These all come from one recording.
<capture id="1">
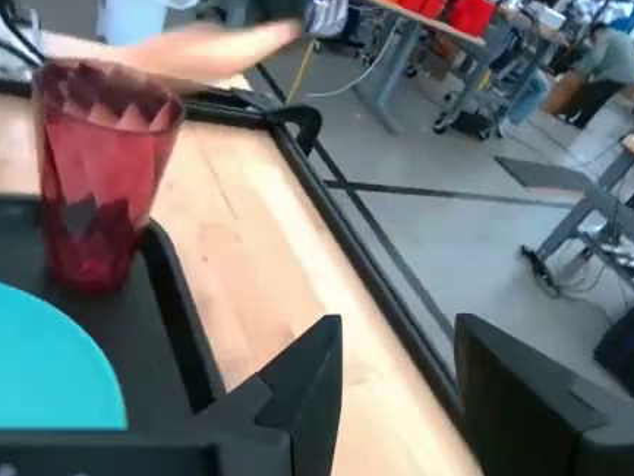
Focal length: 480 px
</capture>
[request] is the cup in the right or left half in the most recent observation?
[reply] left
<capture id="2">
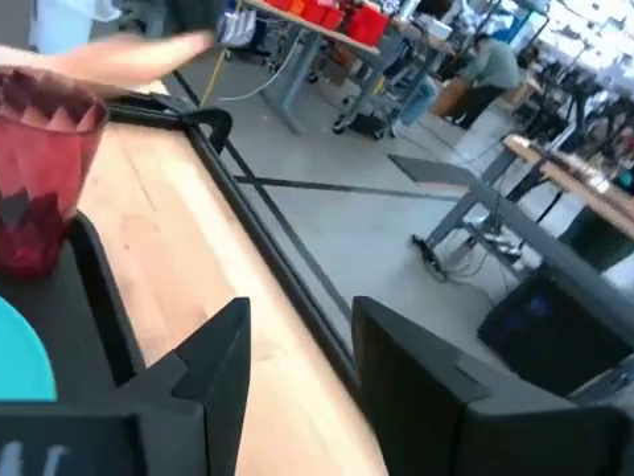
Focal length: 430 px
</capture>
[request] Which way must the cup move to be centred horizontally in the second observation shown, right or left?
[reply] right
